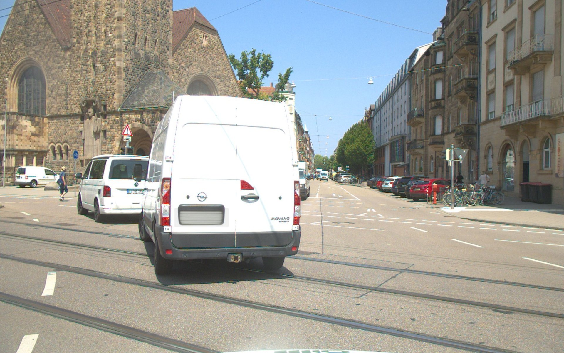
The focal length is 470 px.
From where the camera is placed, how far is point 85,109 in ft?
151

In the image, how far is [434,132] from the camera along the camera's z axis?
166 feet

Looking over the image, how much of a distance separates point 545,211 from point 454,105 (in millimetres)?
25755

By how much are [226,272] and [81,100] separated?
43.9 metres

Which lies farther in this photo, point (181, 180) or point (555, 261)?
point (555, 261)

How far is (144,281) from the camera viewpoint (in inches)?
263

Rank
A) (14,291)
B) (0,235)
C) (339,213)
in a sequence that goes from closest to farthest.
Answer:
(14,291)
(0,235)
(339,213)

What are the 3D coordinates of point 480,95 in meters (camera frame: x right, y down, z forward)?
(15.69, -6.04, 38.44)

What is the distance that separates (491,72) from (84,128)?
120 ft

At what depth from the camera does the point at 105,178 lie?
13543 millimetres

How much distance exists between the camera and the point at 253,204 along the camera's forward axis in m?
6.46

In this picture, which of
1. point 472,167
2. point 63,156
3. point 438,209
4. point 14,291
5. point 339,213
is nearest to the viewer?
point 14,291

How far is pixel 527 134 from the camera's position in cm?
2837

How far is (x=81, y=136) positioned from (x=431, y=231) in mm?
41139

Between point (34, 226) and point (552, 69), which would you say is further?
point (552, 69)

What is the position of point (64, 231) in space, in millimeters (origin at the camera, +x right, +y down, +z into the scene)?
(-5575, 1391, 11918)

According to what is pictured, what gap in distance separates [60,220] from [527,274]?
1299 cm

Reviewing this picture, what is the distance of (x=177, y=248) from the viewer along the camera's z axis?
6125 millimetres

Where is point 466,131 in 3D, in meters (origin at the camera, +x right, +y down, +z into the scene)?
(15.07, -3.40, 39.79)

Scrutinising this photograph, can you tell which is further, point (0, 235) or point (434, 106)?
point (434, 106)

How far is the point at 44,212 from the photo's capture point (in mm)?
17577

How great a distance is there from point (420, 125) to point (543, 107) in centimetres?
3231

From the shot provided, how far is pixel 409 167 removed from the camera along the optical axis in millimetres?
68887
